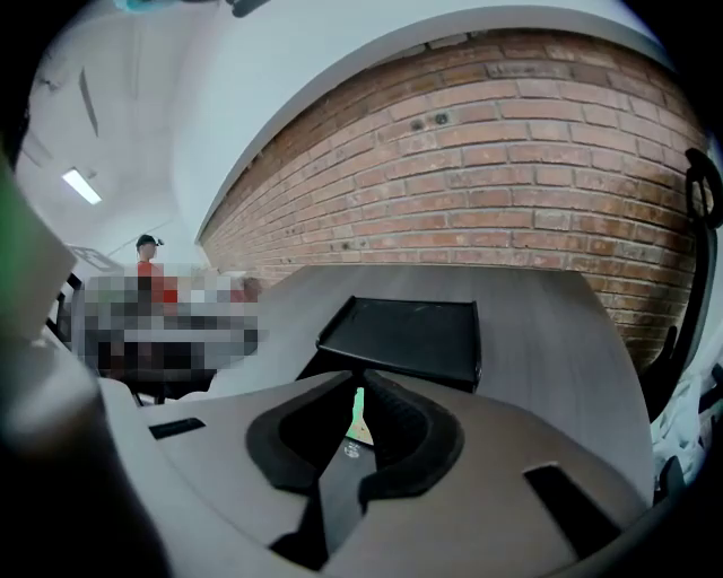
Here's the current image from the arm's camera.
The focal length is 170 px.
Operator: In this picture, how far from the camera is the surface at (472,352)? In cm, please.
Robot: Approximately 18.6 cm
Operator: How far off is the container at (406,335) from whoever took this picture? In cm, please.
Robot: Approximately 24.7 cm
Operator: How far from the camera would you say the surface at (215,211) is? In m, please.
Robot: Approximately 1.447 m
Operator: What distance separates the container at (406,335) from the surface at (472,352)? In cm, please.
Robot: Approximately 9.6 cm
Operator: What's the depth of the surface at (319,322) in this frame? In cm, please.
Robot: Approximately 45.1 cm
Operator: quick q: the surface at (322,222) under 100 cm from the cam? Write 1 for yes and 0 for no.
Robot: 1
